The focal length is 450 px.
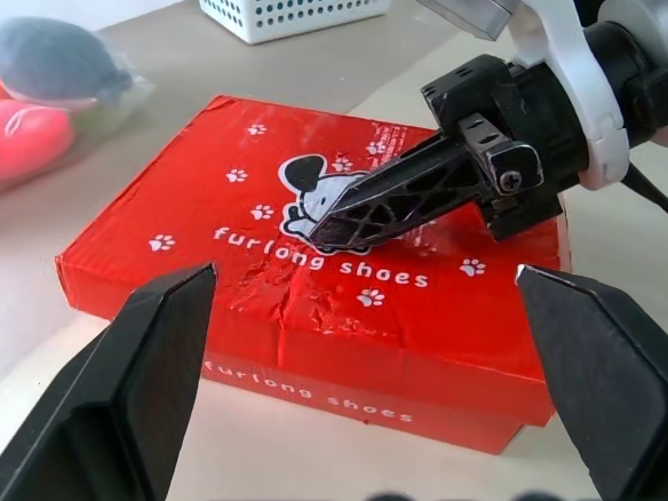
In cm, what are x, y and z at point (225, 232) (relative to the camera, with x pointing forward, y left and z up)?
(21.2, 5.1, 0.8)

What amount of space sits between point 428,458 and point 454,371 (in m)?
0.065

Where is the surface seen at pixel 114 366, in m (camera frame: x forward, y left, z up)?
(0.064, 0.032, -0.017)

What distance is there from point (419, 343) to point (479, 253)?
5.6 centimetres

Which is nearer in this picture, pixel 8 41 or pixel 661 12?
pixel 661 12

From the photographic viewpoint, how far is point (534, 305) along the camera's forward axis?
0.098 metres

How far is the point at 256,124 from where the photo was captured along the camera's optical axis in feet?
0.922

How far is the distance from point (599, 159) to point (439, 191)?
5.6 centimetres

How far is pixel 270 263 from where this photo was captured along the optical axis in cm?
19.8

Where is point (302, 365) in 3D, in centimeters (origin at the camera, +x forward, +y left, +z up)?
(19.2, 1.4, -4.9)

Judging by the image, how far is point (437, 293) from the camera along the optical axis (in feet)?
0.613

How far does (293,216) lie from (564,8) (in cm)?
13.5

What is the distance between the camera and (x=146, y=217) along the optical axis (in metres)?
0.220

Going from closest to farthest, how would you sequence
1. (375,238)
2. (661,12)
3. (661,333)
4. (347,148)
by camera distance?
(661,333) < (661,12) < (375,238) < (347,148)

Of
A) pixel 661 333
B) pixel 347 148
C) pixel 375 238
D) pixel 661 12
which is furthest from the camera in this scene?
pixel 347 148

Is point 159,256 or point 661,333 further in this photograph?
point 159,256

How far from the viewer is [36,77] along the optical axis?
342mm

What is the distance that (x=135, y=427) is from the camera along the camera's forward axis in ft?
0.207

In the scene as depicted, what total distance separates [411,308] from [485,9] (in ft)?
0.363

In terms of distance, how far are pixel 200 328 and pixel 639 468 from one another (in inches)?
3.15

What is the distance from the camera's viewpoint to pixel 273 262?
19.8 cm

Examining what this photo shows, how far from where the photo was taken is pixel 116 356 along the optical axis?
66mm
